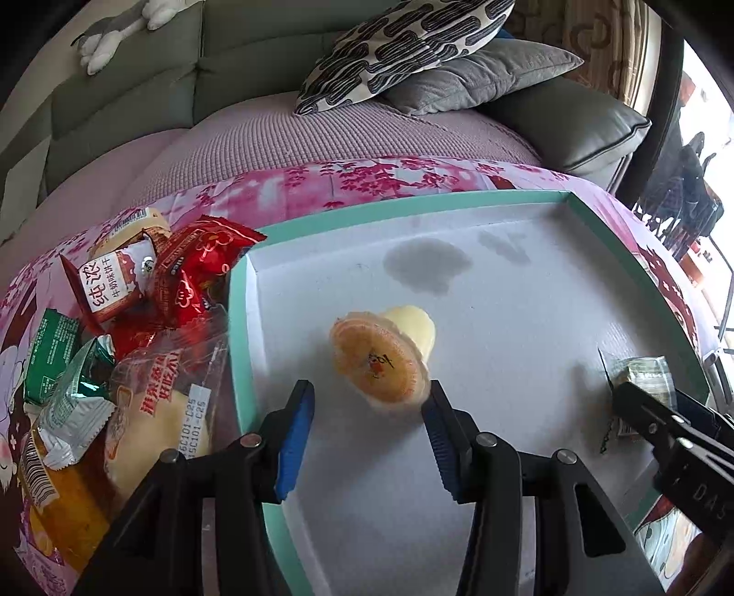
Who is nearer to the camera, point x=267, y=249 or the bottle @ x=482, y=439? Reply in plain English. I can't find the bottle in this picture.
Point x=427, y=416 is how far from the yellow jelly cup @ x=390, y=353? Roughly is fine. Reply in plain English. Estimated: 3 centimetres.
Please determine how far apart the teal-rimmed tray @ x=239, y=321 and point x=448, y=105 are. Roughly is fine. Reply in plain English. The distance is about 46 centimetres.
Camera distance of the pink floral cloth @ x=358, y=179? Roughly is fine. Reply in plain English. Roughly 24 centimetres from the viewpoint.
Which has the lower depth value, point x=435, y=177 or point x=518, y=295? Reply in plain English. Point x=518, y=295 is closer to the camera.
